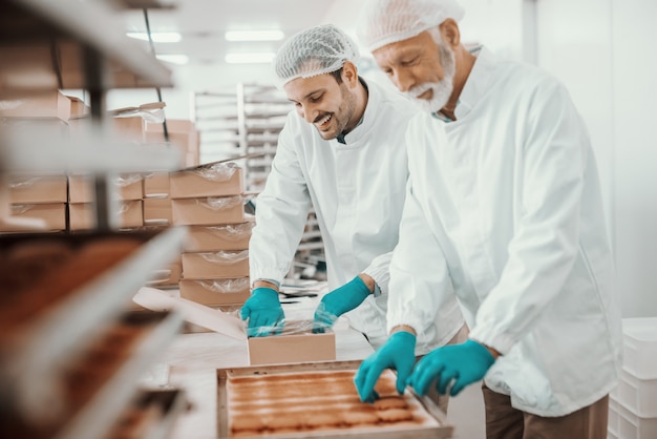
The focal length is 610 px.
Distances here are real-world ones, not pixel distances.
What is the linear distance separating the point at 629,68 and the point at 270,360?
208 centimetres

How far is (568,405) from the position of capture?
52.4 inches

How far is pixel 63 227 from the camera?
273 centimetres

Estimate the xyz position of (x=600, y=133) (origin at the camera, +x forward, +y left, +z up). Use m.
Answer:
(2.90, -1.30, 0.41)

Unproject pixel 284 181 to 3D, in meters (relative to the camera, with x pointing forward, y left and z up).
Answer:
(2.29, 0.16, 0.14)

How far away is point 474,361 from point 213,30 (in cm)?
735

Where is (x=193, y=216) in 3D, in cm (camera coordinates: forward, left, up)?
(260, 58, 1)

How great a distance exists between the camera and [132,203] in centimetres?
296

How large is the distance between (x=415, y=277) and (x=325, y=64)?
801 mm

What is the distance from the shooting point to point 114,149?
24.9 inches

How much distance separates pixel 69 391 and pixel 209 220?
1.99 metres

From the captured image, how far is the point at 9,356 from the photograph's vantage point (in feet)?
1.24

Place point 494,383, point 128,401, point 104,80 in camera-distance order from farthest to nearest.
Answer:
point 494,383, point 104,80, point 128,401

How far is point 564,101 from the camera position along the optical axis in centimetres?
128

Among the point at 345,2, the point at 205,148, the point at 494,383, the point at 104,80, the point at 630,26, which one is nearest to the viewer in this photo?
the point at 104,80

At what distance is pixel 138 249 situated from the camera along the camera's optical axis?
2.86 feet

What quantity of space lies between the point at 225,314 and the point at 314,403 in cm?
84

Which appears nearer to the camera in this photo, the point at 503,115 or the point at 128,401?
the point at 128,401

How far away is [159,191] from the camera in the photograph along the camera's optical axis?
10.1 feet

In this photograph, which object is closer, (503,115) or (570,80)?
(503,115)

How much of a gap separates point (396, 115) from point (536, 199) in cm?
91

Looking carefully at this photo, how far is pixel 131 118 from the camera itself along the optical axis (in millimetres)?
2811
